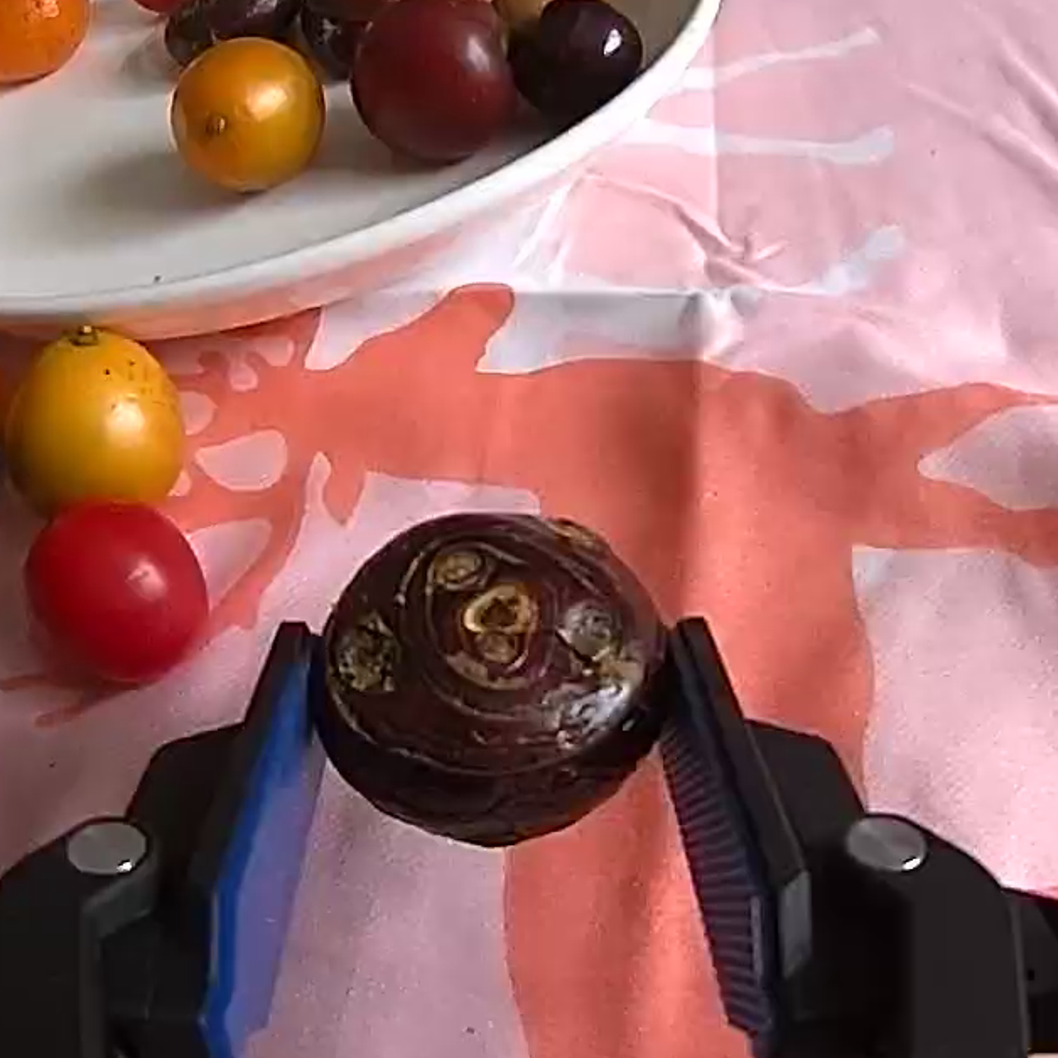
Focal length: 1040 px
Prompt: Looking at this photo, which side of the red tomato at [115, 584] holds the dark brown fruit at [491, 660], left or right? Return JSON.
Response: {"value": "right"}

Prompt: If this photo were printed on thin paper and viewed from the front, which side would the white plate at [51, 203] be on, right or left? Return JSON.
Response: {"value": "left"}

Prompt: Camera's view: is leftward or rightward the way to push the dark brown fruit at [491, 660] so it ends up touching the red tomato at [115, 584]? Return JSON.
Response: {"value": "leftward"}

